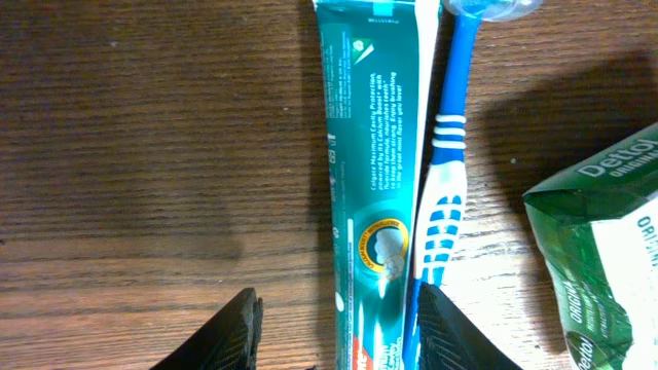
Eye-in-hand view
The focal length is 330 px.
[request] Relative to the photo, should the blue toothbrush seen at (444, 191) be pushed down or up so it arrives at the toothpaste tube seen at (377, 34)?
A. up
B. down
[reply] A. up
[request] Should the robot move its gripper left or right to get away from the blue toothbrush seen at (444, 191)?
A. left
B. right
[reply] A. left
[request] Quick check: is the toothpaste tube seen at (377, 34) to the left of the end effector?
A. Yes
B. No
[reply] B. No
